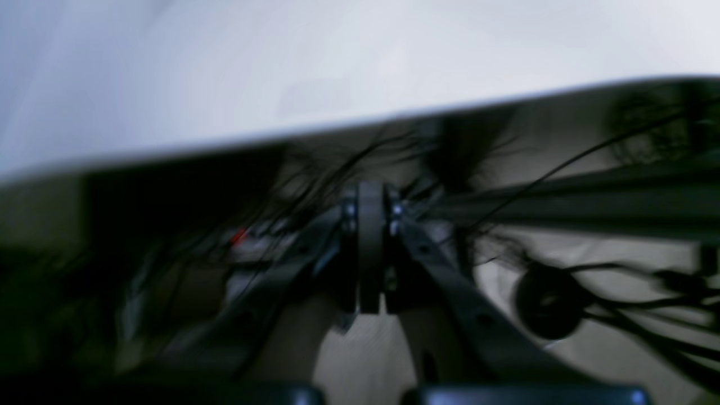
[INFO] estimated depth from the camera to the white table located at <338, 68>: 0.143 metres
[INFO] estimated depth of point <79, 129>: 0.145 metres
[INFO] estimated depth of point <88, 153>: 0.145 metres
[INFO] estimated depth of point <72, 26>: 0.142 metres
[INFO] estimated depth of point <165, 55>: 0.142 metres
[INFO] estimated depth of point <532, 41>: 0.146 metres
